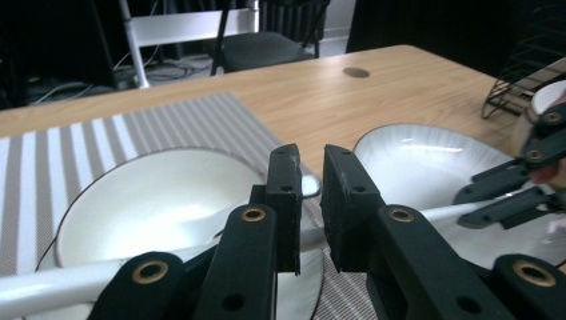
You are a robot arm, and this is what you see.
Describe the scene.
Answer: Dark gripper fingers reach over a table set with white dishes, some of them on a striped grey and white mat. Another dark gripper is on the right, holding a pale, rod-like object. A dark chair stands behind the table.
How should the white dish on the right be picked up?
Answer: Grip it gently but firmly by the rim and keep it level, since it may be breakable.
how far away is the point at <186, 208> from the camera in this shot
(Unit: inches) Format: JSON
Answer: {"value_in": 8.3}
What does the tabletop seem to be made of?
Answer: Light wood or wood-look laminate
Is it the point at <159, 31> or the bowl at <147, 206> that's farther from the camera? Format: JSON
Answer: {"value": "point at <159, 31>"}
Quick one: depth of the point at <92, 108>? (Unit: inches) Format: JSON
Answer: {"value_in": 14.9}
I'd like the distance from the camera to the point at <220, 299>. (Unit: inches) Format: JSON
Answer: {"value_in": 1.9}
